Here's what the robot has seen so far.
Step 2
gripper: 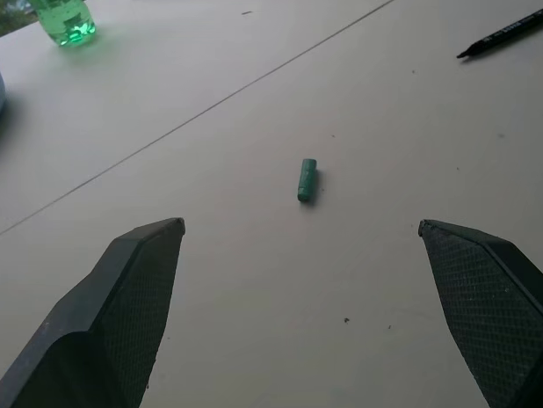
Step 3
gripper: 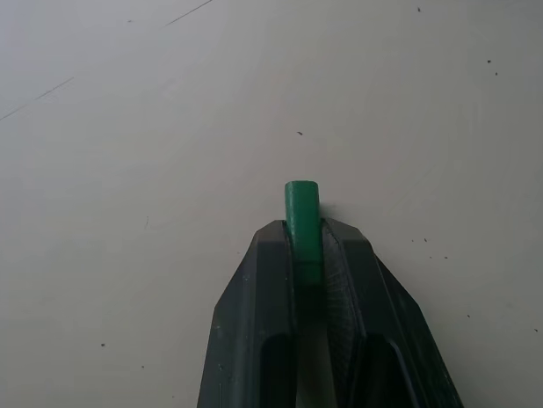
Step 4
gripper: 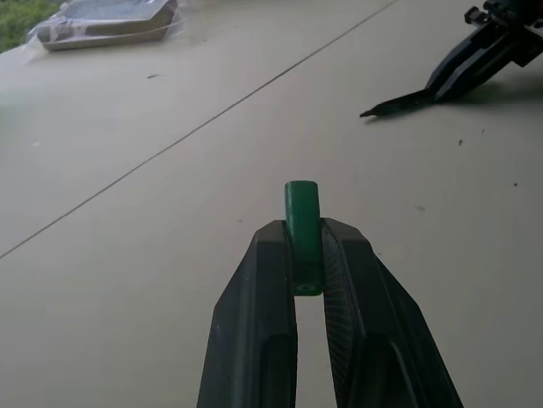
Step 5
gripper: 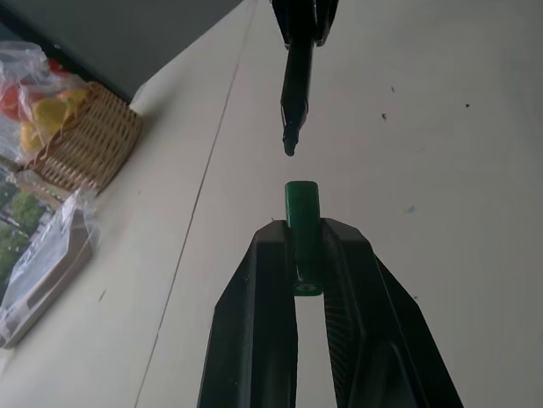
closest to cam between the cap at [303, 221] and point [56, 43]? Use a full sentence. Measured from the camera, the closer of the cap at [303, 221] and point [56, 43] is the cap at [303, 221].
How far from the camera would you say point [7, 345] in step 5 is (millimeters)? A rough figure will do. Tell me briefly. Point [7, 345] in step 5 is at a depth of 411 millimetres.
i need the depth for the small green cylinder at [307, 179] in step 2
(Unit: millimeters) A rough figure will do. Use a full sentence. In camera coordinates, the small green cylinder at [307, 179] in step 2 has a depth of 232 millimetres.
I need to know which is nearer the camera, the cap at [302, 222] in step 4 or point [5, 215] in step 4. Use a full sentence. Comparing the cap at [302, 222] in step 4 and point [5, 215] in step 4, the smaller distance from the camera belongs to the cap at [302, 222] in step 4.
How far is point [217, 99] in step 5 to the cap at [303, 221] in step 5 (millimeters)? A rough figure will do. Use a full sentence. The distance from point [217, 99] in step 5 to the cap at [303, 221] in step 5 is 357 millimetres.
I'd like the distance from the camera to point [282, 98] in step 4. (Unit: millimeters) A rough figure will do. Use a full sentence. The camera sees point [282, 98] in step 4 at a depth of 313 millimetres.
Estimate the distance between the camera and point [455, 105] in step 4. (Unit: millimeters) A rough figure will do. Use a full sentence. Looking through the camera, point [455, 105] in step 4 is about 282 millimetres away.
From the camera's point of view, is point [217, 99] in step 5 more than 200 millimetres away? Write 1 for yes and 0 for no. 1
